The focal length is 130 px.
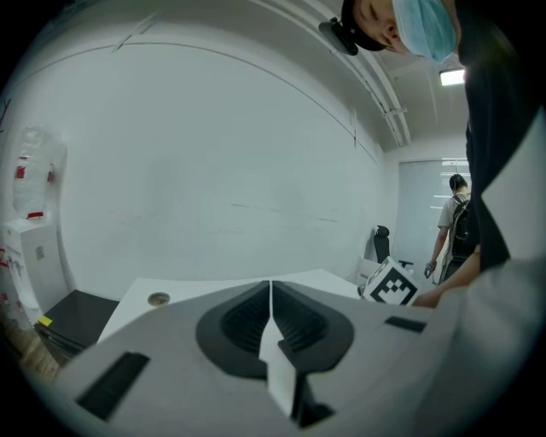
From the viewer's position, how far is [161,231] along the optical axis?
20.23 inches

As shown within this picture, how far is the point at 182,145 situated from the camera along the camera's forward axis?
0.517 m

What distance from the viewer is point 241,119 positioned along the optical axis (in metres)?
0.649

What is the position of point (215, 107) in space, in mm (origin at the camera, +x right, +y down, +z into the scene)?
(-325, -633, 561)

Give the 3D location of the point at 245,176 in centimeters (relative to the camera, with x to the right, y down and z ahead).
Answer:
(-15.7, -24.2, 71.1)

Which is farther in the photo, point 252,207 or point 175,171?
point 252,207

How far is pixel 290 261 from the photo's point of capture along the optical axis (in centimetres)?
93.2

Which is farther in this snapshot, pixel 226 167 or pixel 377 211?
pixel 377 211

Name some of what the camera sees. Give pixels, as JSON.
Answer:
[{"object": "person", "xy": [450, 217]}]

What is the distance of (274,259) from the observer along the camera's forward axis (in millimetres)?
859

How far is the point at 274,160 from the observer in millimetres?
792

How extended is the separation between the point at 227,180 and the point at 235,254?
1.394 feet

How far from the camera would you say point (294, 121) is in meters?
0.842

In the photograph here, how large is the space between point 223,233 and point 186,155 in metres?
0.450

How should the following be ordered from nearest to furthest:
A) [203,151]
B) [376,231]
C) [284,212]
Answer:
[203,151]
[284,212]
[376,231]

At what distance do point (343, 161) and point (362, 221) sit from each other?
83.1 cm

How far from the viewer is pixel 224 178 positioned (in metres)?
0.654

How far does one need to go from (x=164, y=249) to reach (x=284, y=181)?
0.808m
